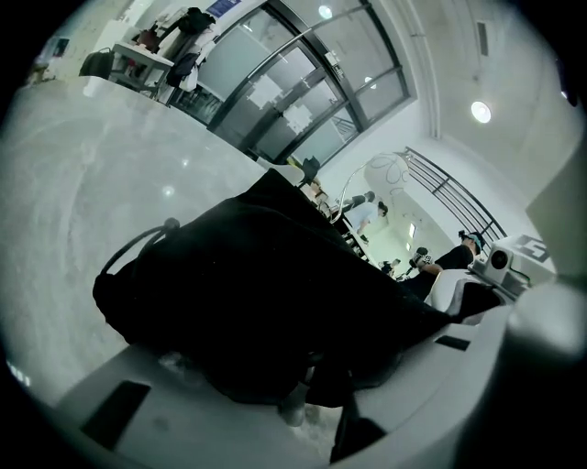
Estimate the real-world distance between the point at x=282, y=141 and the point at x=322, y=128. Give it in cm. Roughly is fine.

98 centimetres

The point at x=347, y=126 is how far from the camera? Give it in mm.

2783 millimetres

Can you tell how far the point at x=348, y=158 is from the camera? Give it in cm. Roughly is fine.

310 centimetres

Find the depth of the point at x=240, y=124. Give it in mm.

2167 millimetres

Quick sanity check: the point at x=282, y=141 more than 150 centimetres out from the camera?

Yes

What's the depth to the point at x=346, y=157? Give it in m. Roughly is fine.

3.05 metres

